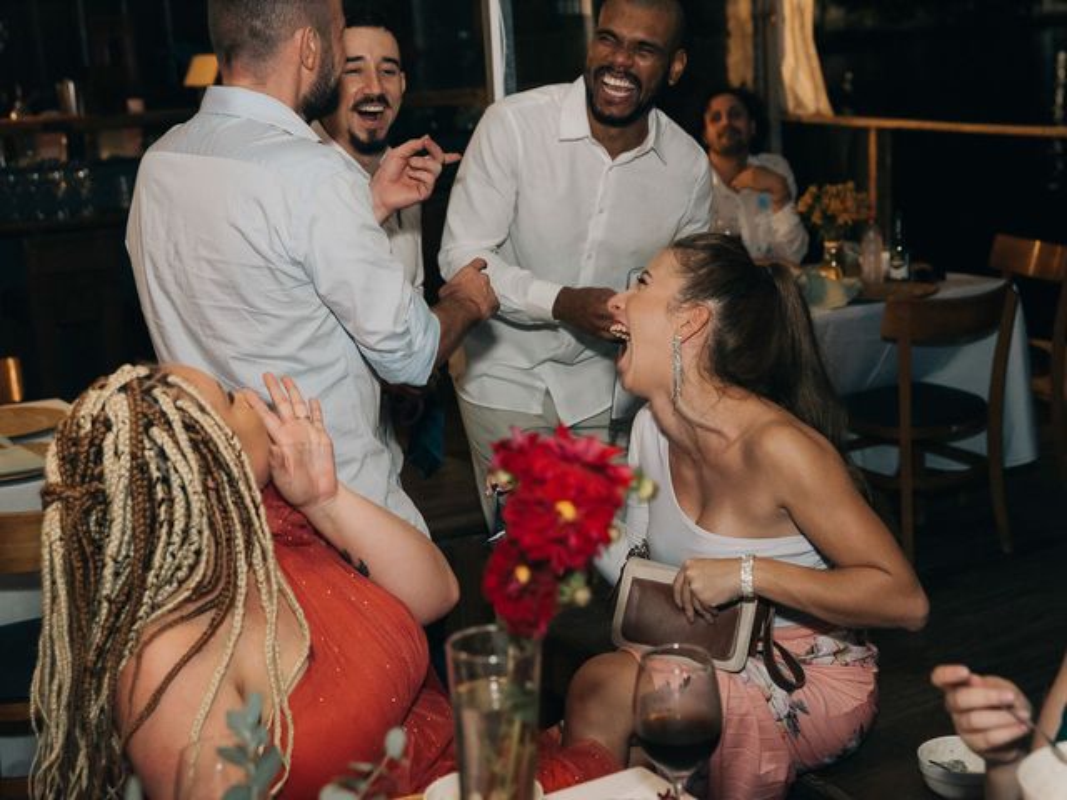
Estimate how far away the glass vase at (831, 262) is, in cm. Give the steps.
Opposite edges: (831, 239), (831, 279)
Real size: about 13.7 cm
Size in pixels = 279 - 239 = 40 px
Focal length: about 1440 px
Distance from the camera = focal length * real size / size in pixels = 1440 * 13.7 / 40 = 493.2 cm
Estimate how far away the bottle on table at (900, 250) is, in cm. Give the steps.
Opposite edges: (898, 211), (898, 280)
Real size: about 23.1 cm
Size in pixels = 280 - 211 = 69 px
Distance from the camera = focal length * real size / size in pixels = 1440 * 23.1 / 69 = 482.1 cm
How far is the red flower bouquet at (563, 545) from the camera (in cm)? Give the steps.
Opposite edges: (539, 432), (539, 638)
Real size: about 17.3 cm
Size in pixels = 638 - 432 = 206 px
Distance from the camera = focal length * real size / size in pixels = 1440 * 17.3 / 206 = 120.9 cm
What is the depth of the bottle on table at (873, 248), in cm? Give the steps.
Opposite edges: (873, 219), (872, 284)
Real size: about 21.9 cm
Size in pixels = sqrt((873 - 872)^2 + (284 - 219)^2) = 65 px
Distance from the camera = focal length * real size / size in pixels = 1440 * 21.9 / 65 = 485.2 cm
